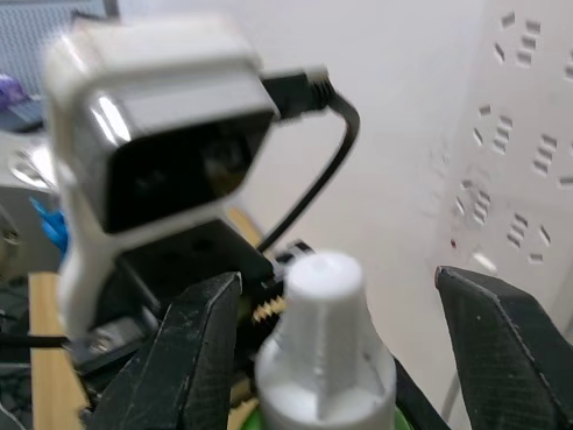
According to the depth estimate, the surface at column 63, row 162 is 11.3 cm from the camera.
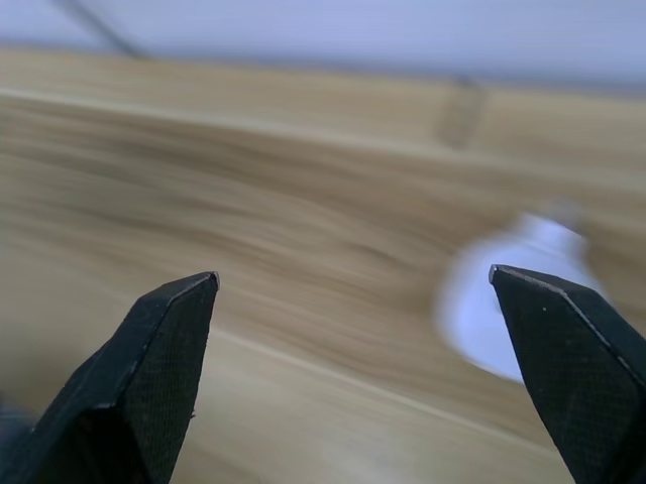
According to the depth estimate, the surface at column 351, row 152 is 26.7 cm from the camera.
